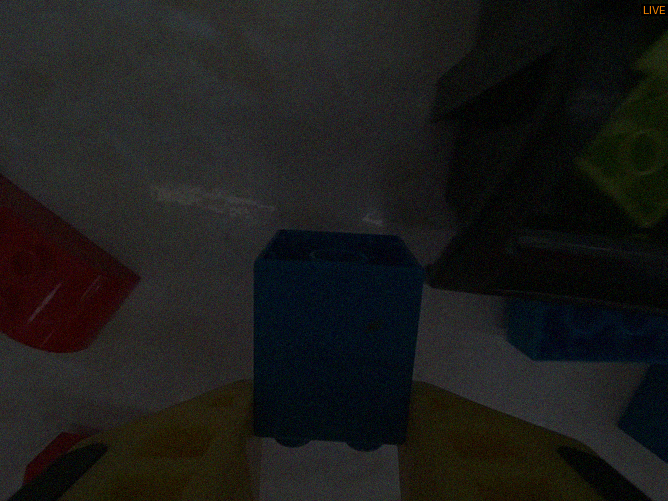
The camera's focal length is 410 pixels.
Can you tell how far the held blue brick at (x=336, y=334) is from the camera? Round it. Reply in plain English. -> 0.08 m from the camera.
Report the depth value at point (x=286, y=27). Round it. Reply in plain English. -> It's 0.13 m away.
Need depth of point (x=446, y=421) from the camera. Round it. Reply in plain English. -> The depth is 0.07 m.
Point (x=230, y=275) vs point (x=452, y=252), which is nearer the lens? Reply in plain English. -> Point (x=452, y=252), by the look of it.
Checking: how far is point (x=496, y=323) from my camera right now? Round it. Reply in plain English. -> Approximately 0.15 m.
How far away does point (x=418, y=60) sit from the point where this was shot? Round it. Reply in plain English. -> About 0.13 m.
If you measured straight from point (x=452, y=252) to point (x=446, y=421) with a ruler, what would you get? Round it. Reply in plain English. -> About 0.04 m, straight-line.
